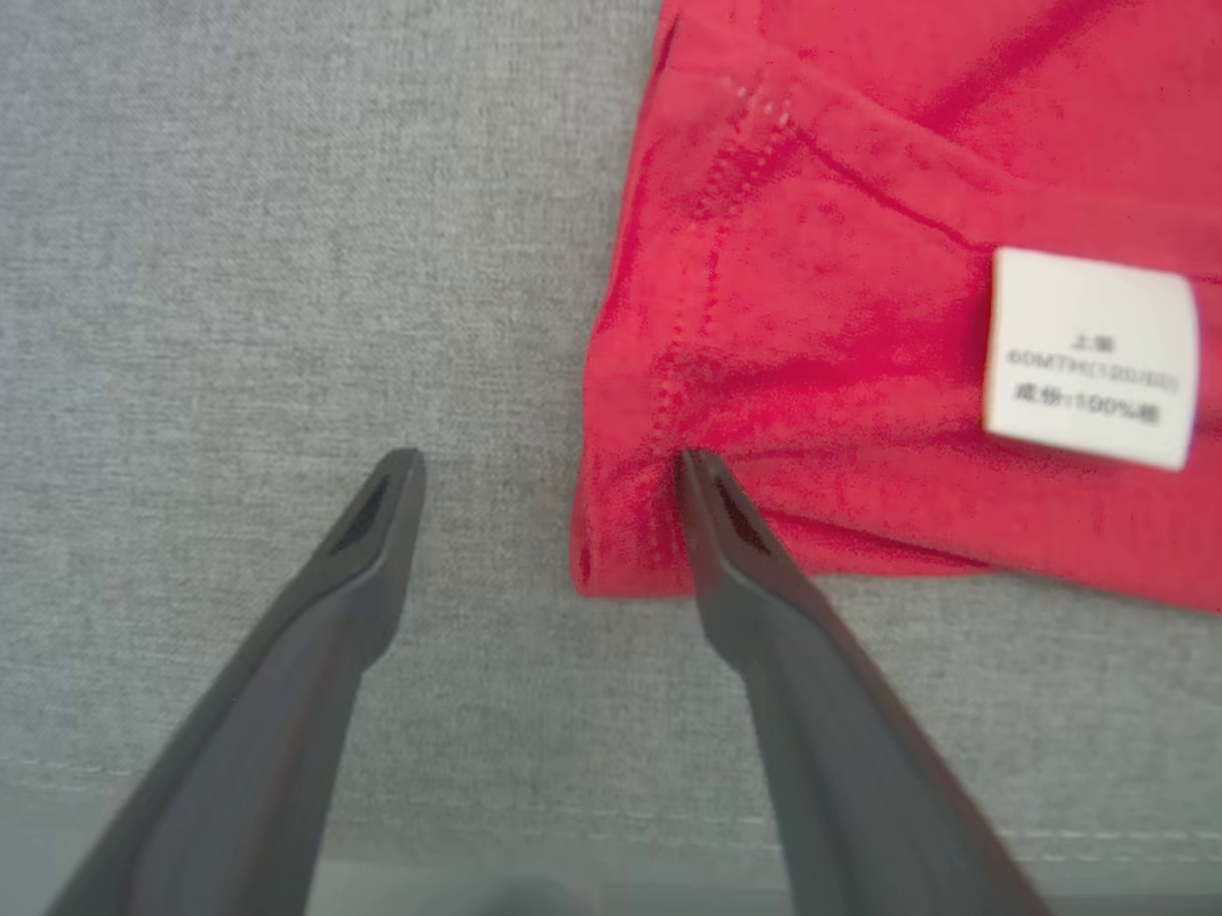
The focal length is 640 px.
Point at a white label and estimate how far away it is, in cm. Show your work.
Pixel: (1091, 356)
Endpoints: (989, 343), (1198, 375)
Size in the image = sqrt((1198 - 989)^2 + (375 - 343)^2) = 211 px
Actual size ≈ 3.0 cm
Distance = focal length * actual size / size in the image = 640 * 3.0 / 211 = 9.1 cm
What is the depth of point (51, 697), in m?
0.115
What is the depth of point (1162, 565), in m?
0.104
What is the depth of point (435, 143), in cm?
11.5
